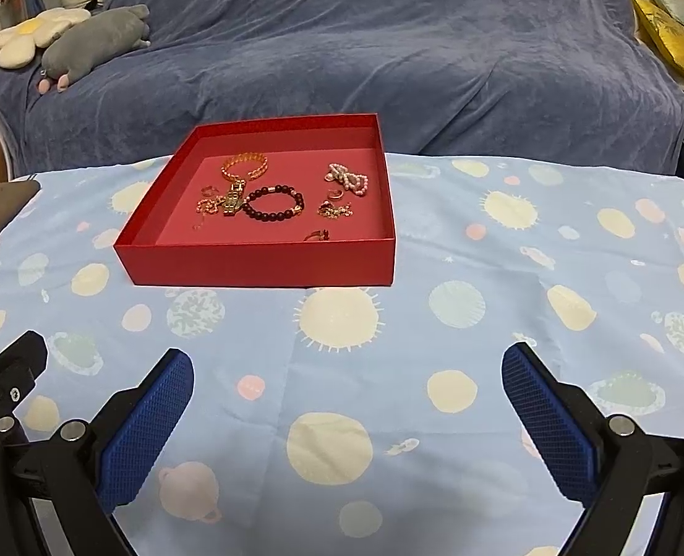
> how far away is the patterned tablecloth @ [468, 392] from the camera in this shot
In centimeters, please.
24.4cm
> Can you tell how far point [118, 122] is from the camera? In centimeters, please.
83.3cm
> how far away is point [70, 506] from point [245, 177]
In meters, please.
0.429m
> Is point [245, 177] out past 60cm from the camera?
no
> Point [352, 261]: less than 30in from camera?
yes
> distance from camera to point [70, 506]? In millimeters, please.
45mm
